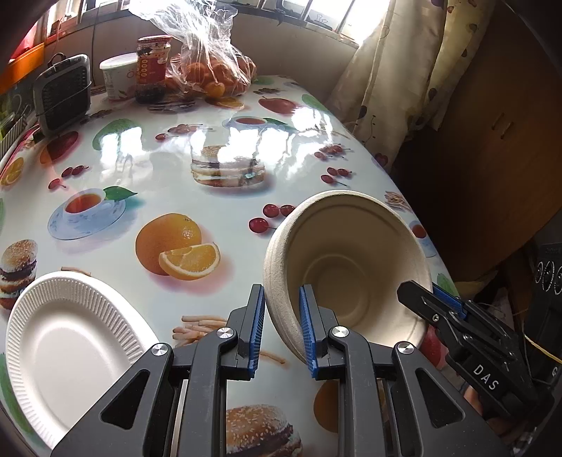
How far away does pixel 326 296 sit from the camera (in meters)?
0.163

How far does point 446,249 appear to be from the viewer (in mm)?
752

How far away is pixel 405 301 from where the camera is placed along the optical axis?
133 millimetres

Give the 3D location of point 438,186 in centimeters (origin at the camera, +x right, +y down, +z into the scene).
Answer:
(70.2, -21.6, 74.5)

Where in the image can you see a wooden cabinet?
[491, 140]

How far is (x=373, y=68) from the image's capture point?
397mm

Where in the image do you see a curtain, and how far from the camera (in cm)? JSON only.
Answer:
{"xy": [397, 70], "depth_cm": 37.5}

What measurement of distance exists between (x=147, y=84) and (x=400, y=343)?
0.470 meters

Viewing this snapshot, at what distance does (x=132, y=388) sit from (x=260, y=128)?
0.363m

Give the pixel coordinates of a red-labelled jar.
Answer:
[152,66]

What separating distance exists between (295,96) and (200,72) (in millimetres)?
239

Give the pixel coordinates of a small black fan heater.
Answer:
(63, 95)

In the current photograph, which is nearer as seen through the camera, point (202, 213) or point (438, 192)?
point (202, 213)

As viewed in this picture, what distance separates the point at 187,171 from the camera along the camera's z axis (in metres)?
0.230

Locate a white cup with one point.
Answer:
(117, 79)

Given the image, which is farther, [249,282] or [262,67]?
[262,67]

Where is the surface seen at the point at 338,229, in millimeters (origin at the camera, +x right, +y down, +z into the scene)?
(46, -5, 165)

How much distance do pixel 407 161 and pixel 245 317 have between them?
106.4 centimetres

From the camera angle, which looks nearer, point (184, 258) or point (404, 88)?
point (184, 258)

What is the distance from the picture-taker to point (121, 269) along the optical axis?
0.149 meters

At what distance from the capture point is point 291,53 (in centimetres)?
49.7

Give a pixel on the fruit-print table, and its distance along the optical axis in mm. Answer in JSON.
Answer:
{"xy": [140, 168], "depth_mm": 211}

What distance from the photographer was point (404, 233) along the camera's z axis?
6.13 inches
